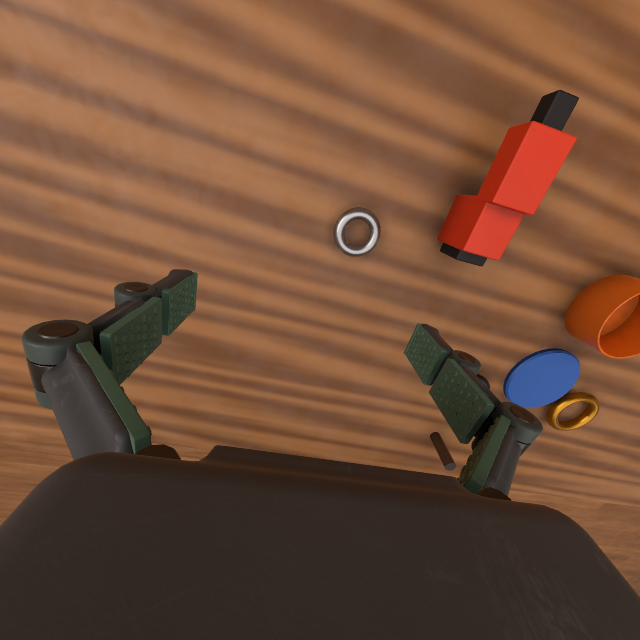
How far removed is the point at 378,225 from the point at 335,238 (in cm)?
5.4

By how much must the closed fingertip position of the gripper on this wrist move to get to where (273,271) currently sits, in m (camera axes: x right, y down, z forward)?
(-0.056, -0.063, 0.191)

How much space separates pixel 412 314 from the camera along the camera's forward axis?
0.399 metres

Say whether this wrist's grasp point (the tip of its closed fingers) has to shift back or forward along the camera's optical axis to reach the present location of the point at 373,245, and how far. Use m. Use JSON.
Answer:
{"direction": "forward", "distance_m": 0.168}

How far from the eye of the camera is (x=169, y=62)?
0.263 meters

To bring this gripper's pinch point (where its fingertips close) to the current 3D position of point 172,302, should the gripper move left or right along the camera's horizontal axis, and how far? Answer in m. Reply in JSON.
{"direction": "left", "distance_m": 0.065}

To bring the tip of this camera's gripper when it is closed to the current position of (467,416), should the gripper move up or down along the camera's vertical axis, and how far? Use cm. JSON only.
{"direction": "down", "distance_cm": 4.5}

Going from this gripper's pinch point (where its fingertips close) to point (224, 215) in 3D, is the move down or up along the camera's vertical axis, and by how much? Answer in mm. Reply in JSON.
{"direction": "up", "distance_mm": 125}

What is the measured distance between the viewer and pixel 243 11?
0.249m

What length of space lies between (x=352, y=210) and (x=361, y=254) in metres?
0.054

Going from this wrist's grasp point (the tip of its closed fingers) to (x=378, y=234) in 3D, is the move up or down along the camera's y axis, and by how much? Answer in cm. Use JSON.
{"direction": "up", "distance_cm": 10.4}

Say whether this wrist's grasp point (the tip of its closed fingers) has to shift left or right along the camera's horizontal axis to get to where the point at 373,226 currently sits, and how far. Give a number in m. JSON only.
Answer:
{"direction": "right", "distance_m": 0.072}

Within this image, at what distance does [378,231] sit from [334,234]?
54 mm

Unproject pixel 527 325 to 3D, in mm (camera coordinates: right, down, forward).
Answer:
(323, 9, 417)

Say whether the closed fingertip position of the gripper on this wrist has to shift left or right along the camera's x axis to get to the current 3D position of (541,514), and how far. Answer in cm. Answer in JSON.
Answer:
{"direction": "right", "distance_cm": 4.7}

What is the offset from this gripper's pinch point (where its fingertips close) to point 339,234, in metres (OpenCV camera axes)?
(0.030, -0.103, 0.159)

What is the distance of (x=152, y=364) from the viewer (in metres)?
0.419

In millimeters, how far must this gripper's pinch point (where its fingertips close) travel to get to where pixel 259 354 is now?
270

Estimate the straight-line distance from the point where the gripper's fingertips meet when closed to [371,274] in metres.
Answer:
0.221

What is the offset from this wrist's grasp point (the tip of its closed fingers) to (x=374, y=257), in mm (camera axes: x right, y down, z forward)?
(79, -81, 188)
